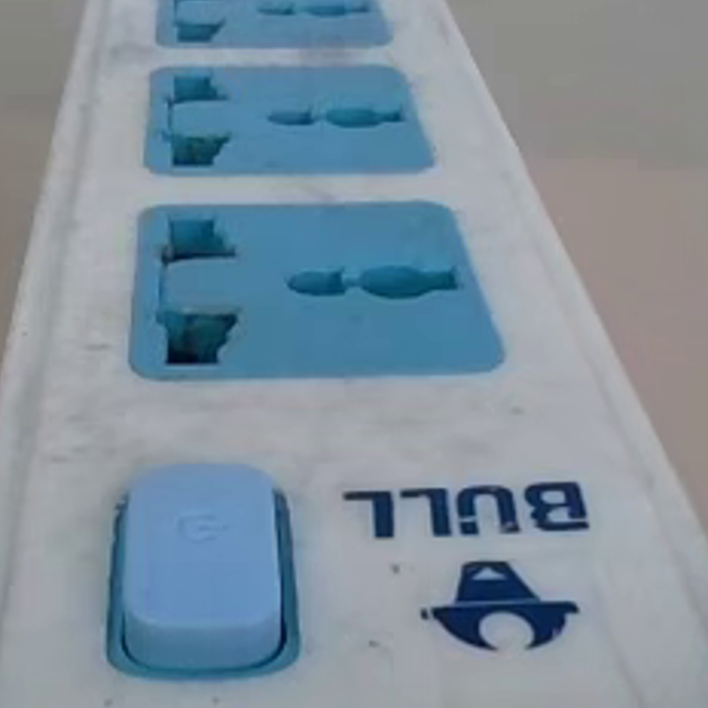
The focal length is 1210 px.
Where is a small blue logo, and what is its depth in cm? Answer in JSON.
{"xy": [486, 587], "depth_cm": 8.1}
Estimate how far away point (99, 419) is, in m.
0.097
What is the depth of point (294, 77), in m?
0.151
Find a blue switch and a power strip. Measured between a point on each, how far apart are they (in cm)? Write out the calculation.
Blue switch: pixel (202, 581), depth ≈ 7.7 cm
Power strip: pixel (352, 682), depth ≈ 7.5 cm
Gap across the image ≈ 1.1 cm
Depth gap = 7.7 - 7.5 = 0.2 cm
Distance = sqrt(gap across the image^2 + depth gap^2) = sqrt(1.1^2 + 0.2^2) = 1.1 cm
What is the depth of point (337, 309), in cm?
10.9
